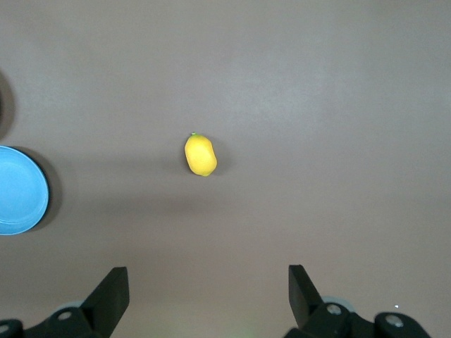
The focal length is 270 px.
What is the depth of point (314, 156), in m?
0.597
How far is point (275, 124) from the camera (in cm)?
58.4
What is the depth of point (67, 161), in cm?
59.3
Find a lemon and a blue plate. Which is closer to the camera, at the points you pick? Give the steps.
Lemon: pixel (199, 151), depth ≈ 53.1 cm
Blue plate: pixel (24, 188), depth ≈ 59.1 cm
Depths: 53.1 < 59.1
Closer: lemon
